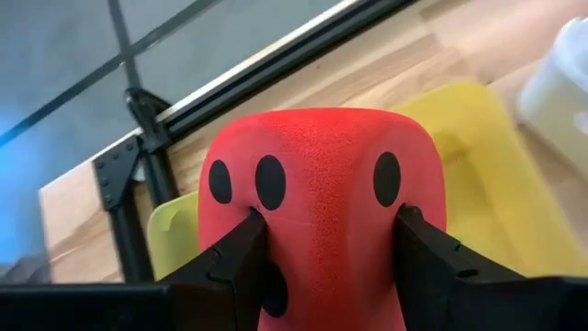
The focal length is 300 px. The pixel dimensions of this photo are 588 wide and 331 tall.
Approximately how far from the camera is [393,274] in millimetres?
89

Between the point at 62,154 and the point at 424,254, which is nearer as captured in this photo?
the point at 424,254

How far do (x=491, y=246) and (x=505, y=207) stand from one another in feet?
0.100

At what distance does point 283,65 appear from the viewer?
28.1 centimetres

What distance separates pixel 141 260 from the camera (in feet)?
0.919

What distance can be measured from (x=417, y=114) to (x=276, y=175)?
17.1 cm

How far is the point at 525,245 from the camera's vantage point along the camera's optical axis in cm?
20.8

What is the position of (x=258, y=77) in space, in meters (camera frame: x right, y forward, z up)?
(-0.037, 0.287, 0.087)

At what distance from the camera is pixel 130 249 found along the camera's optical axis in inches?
11.14

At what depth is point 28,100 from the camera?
5.633 ft

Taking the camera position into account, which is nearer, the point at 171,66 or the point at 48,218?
the point at 48,218

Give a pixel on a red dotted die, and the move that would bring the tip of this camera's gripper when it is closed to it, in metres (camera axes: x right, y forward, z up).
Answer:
(321, 202), offset (-0.004, -0.030, 0.010)

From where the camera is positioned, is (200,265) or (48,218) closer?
(200,265)

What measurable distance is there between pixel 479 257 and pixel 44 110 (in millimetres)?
2204

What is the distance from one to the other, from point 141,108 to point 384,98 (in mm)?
234

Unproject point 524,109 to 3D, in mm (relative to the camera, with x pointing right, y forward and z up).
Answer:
(165, 213, 42)

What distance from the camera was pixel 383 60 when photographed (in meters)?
0.262

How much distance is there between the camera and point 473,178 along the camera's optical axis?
0.737 feet
